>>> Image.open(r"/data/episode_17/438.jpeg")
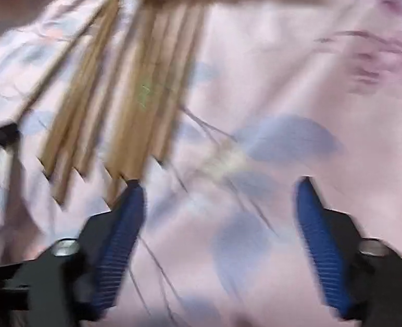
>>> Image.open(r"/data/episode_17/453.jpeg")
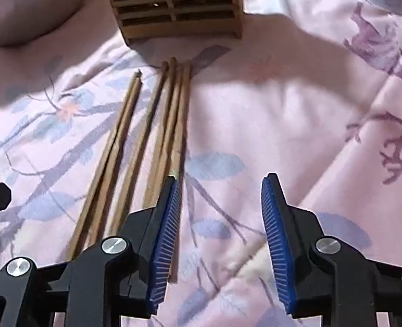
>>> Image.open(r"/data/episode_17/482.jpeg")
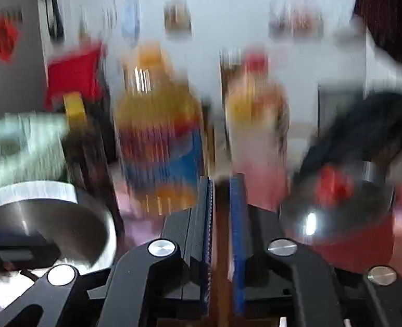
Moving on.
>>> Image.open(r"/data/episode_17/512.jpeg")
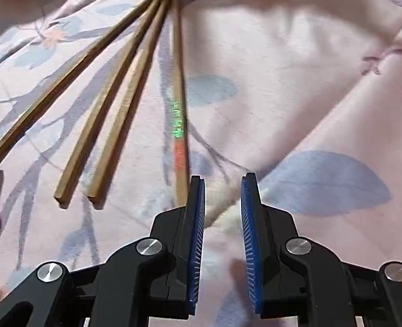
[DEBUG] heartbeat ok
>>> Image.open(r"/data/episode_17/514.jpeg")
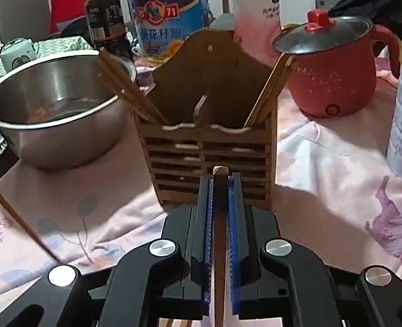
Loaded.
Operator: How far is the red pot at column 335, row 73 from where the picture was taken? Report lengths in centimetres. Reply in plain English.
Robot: It's 42.4cm away.
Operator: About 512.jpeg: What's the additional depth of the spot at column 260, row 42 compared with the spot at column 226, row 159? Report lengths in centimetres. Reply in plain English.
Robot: Close to 3.9cm.
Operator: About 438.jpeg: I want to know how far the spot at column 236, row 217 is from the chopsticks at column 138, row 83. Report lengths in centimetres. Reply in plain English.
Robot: The distance is about 13.1cm.
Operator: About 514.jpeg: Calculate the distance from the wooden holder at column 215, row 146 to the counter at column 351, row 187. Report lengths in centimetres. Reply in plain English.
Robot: Approximately 18.9cm.
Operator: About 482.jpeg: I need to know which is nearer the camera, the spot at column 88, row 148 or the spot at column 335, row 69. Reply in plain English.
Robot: It looks like the spot at column 88, row 148 is nearer.
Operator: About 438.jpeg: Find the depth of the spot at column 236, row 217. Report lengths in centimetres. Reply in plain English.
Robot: It's 18.8cm away.
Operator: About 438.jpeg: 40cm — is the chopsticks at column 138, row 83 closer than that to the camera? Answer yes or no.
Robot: yes
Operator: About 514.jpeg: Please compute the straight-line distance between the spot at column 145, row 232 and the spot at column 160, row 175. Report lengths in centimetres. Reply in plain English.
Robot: The distance is about 7.1cm.
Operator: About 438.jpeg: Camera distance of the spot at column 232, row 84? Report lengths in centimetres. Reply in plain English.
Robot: About 23.0cm.
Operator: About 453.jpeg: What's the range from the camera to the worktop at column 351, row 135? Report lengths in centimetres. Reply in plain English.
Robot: Maybe 23.4cm.
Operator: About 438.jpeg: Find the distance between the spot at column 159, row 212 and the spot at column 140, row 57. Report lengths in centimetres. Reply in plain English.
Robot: Best guess: 13.7cm.
